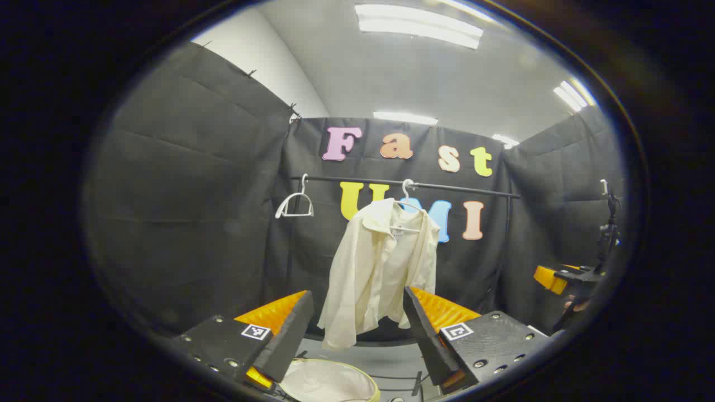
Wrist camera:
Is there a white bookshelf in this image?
No

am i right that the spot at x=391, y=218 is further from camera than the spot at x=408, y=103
No

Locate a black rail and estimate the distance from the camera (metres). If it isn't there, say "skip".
x=447, y=187, 0.63 meters

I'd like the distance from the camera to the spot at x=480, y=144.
1.23 meters

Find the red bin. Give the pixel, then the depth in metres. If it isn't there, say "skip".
skip

